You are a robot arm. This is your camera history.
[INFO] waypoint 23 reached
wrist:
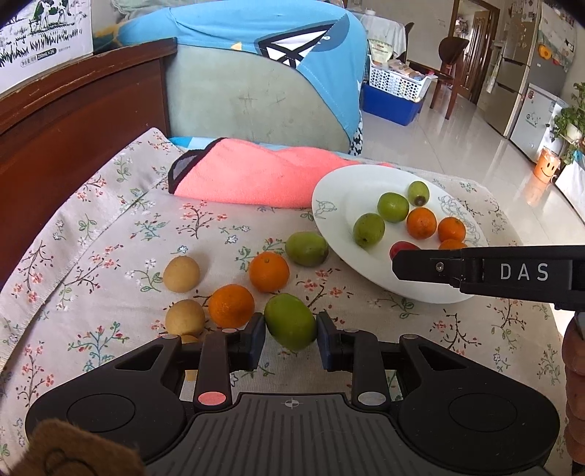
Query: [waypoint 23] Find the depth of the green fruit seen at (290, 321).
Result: about 13.9 cm
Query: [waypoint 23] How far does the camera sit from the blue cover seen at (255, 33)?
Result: about 29.6 cm
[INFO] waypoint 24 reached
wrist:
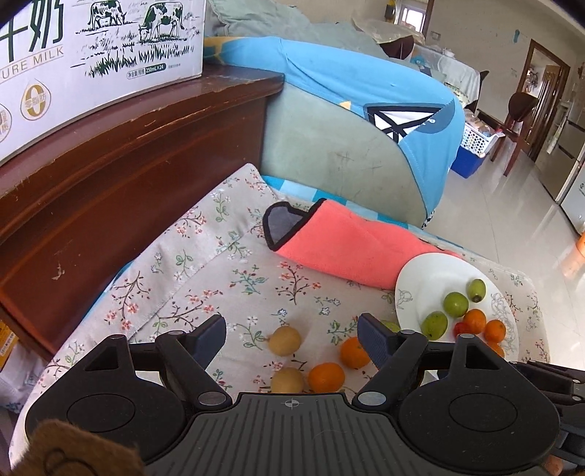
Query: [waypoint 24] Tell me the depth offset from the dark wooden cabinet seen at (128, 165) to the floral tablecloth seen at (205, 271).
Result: about 9.5 cm
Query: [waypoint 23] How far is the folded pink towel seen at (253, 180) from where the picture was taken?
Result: about 28.4 cm
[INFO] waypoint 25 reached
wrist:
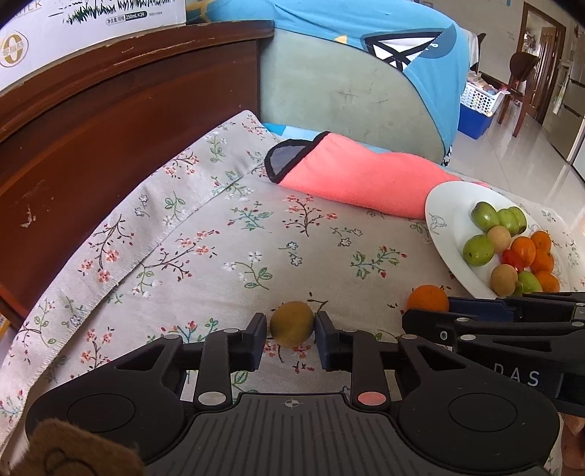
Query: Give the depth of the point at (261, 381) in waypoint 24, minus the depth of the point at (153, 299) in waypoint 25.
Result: 3.6 cm
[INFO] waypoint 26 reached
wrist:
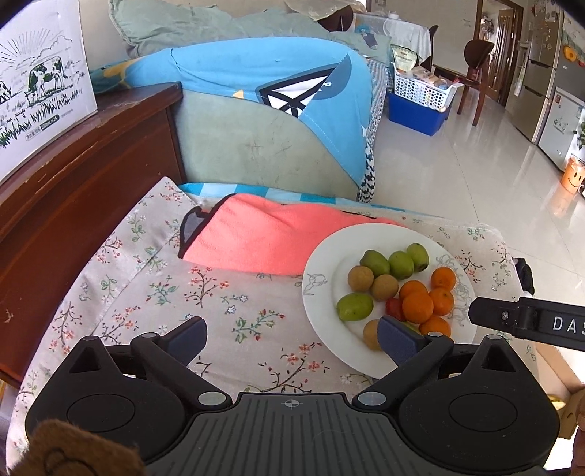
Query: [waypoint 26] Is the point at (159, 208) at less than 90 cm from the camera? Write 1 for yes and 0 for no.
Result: 1
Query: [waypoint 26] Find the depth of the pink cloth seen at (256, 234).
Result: about 32.5 cm
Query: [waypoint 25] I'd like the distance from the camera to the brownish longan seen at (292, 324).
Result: about 15.3 cm
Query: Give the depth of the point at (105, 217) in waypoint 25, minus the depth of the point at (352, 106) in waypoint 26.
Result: -12.5 cm
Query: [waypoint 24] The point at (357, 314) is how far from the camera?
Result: about 29.1 cm
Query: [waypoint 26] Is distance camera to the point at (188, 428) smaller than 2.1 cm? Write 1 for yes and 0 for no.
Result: 0
